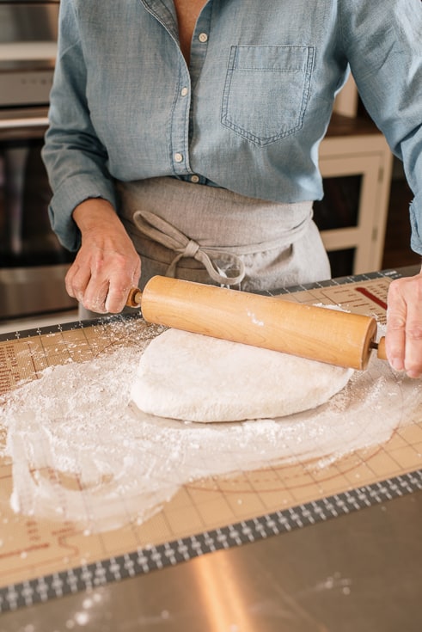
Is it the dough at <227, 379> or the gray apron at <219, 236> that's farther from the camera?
gray apron
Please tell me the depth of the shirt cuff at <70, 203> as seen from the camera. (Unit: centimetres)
130.8
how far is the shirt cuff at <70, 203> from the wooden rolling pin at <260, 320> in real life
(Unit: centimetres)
35.2
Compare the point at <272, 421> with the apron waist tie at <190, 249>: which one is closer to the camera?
point at <272, 421>
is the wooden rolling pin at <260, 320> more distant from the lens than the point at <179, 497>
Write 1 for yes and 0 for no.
1
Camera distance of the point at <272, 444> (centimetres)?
101.1
